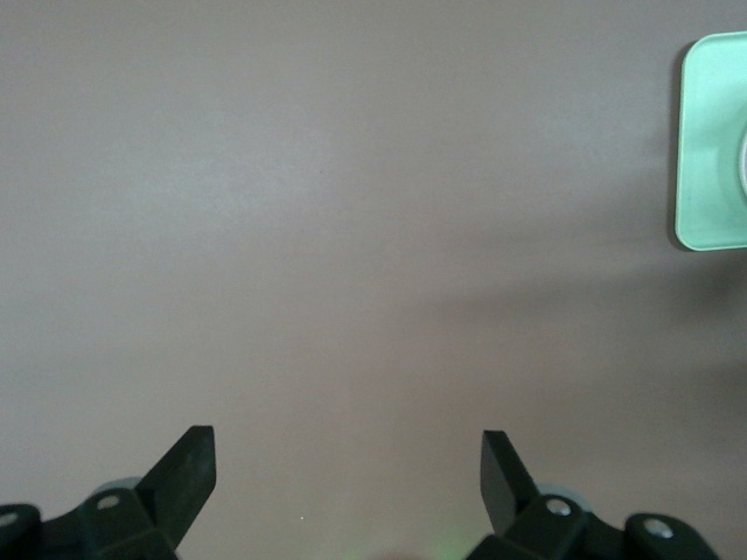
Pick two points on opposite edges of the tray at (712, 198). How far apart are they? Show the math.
Physical size ≈ 26.6 cm
Edges: (711, 35), (711, 249)
Size in pixels = 249 − 35 = 214 px
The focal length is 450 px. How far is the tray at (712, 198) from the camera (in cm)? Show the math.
Depth = focal length × physical size ÷ size in pixels = 450 × 26.6 ÷ 214 = 55.9 cm
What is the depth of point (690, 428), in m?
0.654
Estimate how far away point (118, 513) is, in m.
0.103
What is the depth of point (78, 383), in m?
0.646
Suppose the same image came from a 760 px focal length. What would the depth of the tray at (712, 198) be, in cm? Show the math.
Depth = focal length × physical size ÷ size in pixels = 760 × 26.6 ÷ 214 = 94.5 cm
